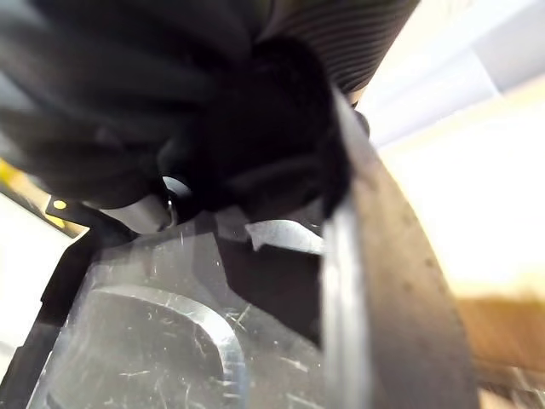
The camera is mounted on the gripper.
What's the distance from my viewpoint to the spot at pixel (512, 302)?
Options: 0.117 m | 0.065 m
0.117 m
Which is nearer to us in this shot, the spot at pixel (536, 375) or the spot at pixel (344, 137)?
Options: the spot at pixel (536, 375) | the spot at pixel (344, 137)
the spot at pixel (344, 137)
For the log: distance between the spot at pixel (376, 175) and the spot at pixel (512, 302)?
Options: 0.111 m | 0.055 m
0.111 m
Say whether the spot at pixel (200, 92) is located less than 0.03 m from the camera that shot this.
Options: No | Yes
No
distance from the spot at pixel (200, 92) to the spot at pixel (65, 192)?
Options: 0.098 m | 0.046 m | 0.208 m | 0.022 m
0.046 m
